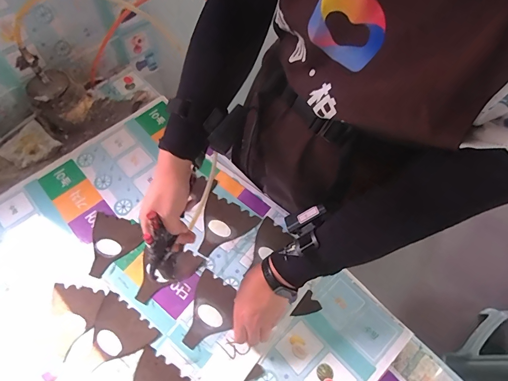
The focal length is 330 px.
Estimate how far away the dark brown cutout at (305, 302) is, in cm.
61.6
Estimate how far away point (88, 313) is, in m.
0.593
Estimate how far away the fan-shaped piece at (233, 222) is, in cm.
67.4
